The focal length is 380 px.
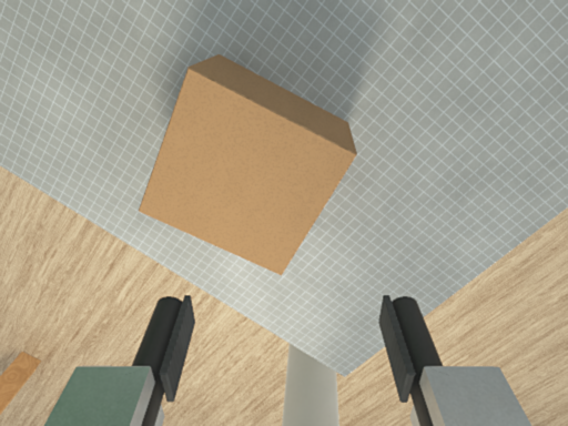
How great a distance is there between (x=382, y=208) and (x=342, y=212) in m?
0.037

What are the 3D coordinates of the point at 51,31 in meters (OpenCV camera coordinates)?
(-0.184, -0.144, 0.303)

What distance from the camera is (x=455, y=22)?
0.278m

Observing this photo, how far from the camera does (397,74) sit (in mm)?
297

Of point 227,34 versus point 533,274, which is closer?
point 227,34

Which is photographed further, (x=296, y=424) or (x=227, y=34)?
(x=296, y=424)

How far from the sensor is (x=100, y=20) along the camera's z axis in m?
0.296

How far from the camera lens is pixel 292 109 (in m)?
0.263

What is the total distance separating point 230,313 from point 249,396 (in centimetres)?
43.3

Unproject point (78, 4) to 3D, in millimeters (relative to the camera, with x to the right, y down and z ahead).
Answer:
(-158, -159, 292)

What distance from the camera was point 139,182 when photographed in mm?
359

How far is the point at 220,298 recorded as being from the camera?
0.417m

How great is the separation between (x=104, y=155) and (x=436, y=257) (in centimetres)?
32.7

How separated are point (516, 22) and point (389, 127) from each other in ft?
0.365

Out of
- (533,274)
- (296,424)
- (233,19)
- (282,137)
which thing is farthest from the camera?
(533,274)

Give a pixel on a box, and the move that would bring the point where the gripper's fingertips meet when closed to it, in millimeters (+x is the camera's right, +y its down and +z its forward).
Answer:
(246, 163), offset (-26, -68, 113)

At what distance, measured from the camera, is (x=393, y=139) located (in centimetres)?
32.1

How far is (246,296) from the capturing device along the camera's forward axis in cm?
41.3
